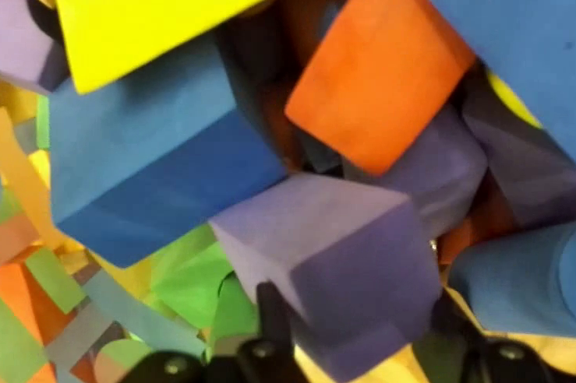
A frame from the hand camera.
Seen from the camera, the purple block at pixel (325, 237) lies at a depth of 14.8 cm.
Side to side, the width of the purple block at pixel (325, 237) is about 4.1 cm.
